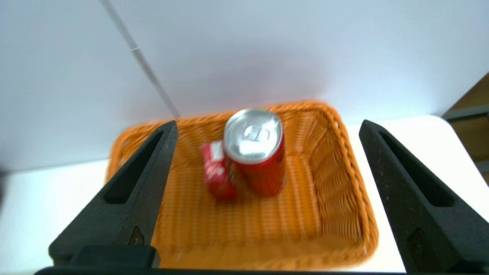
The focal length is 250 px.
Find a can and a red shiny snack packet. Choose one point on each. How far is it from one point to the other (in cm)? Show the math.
Can: at (253, 128), depth: about 25.4 cm
Red shiny snack packet: at (218, 181), depth: about 30.3 cm
Difference across the image: about 7.5 cm
Depth difference = 30.3 - 25.4 = 4.9 cm
Straight-line distance = sqrt(difference across the image^2 + depth difference^2) = sqrt(7.5^2 + 4.9^2) = 9.0 cm
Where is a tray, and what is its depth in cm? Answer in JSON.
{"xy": [306, 229], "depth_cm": 33.9}
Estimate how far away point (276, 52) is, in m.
0.260
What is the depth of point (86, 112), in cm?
31.7
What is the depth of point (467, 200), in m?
0.346
